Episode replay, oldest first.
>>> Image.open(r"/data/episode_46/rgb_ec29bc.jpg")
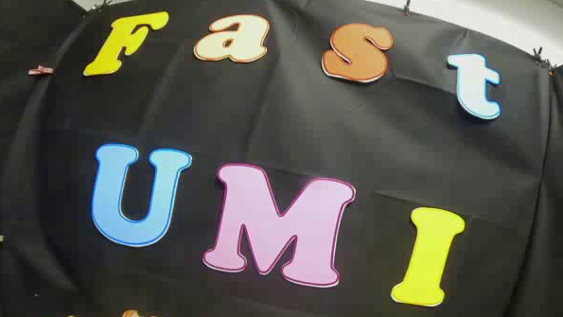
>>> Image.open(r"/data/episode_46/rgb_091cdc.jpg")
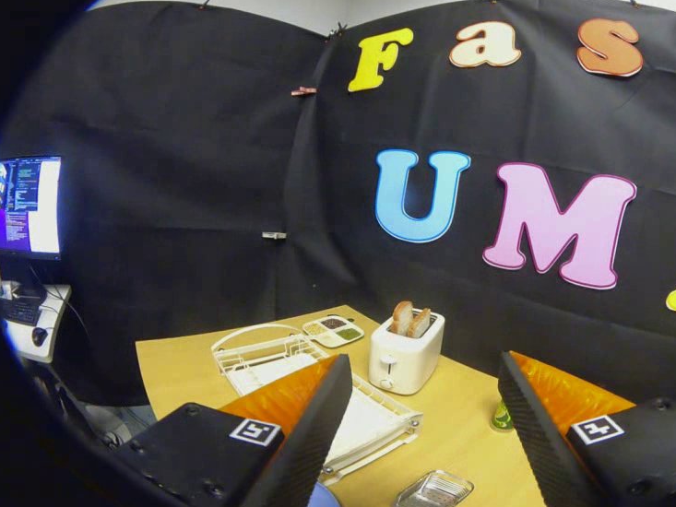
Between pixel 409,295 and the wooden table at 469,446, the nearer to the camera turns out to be the wooden table at 469,446.
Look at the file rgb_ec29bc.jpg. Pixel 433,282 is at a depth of 65.3 centimeters.
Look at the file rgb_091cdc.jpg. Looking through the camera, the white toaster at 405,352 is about 55.5 centimeters away.
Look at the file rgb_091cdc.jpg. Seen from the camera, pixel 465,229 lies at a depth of 72.4 centimeters.
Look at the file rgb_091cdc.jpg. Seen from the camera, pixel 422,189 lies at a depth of 80.7 centimeters.
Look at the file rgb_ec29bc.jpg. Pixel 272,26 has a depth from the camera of 85.9 centimeters.
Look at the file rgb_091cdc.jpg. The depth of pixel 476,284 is 71.7 centimeters.
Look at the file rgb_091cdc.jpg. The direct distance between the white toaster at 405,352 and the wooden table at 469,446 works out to 25.3 centimeters.
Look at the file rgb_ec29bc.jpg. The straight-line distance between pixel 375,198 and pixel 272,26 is 64.5 centimeters.
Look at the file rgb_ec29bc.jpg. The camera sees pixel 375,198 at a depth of 72.0 centimeters.
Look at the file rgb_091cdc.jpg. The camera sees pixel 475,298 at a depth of 72.2 centimeters.
